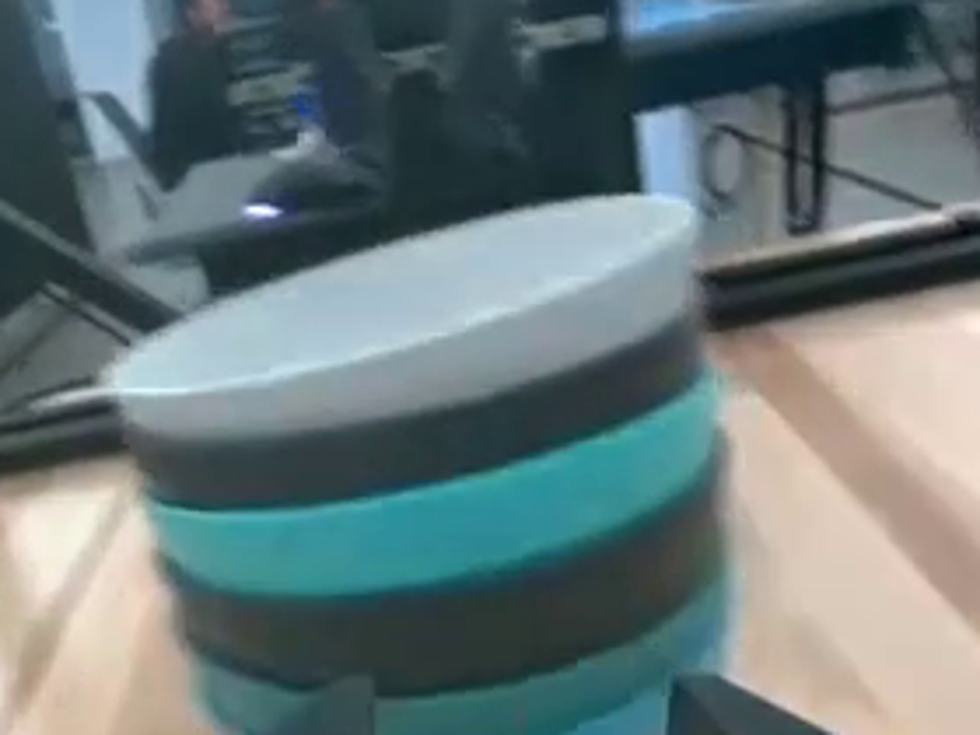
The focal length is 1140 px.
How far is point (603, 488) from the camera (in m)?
0.240
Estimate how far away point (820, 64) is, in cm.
101.9
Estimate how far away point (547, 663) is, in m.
0.247
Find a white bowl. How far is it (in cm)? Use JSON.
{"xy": [306, 376], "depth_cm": 22.5}
